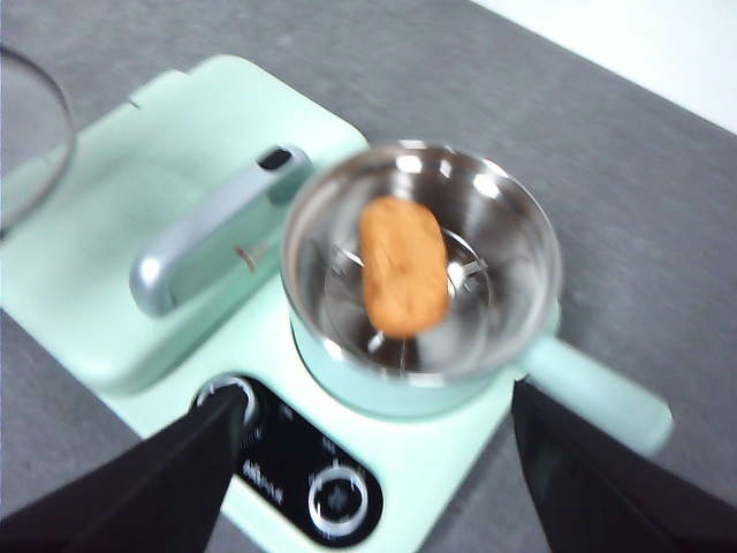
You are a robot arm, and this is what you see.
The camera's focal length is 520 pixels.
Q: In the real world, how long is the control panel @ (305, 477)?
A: 9.4 cm
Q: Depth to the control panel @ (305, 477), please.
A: 31.1 cm
